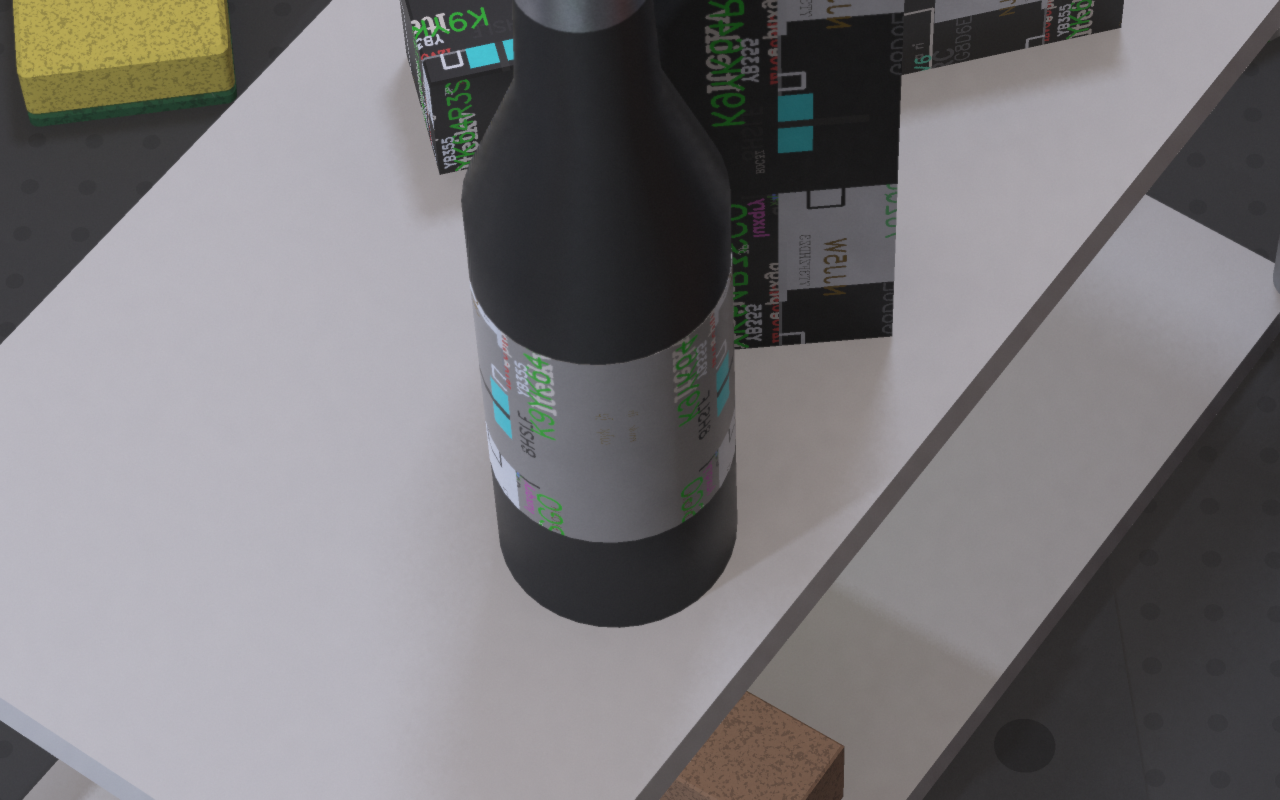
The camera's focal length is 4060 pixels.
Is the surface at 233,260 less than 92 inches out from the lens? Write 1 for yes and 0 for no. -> 1
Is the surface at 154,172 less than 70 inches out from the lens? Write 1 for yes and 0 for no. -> 1
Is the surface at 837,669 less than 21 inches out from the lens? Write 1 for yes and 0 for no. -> 0
